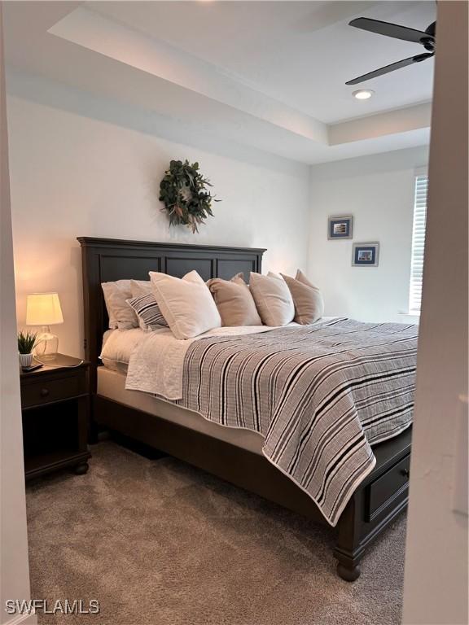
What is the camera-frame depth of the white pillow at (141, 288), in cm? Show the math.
Edges: (130, 288), (151, 288)
True size across the line of sight ≈ 15.0 cm
Size in pixels = 151 - 130 = 21 px
Focal length ≈ 440 px
Depth = focal length × true size / size in pixels = 440 × 15.0 / 21 = 314.3 cm
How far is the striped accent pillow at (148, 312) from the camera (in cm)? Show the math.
Edges: (139, 296), (155, 329)
True size across the line of sight ≈ 25.2 cm
Size in pixels = √((155 - 139)² + (329 - 296)²) = 37 px
Depth = focal length × true size / size in pixels = 440 × 25.2 / 37 = 299.7 cm
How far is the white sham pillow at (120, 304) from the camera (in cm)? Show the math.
Edges: (115, 281), (124, 330)
True size across the line of sight ≈ 36.1 cm
Size in pixels = √((124 - 115)² + (330 - 281)²) = 50 px
Depth = focal length × true size / size in pixels = 440 × 36.1 / 50 = 317.7 cm
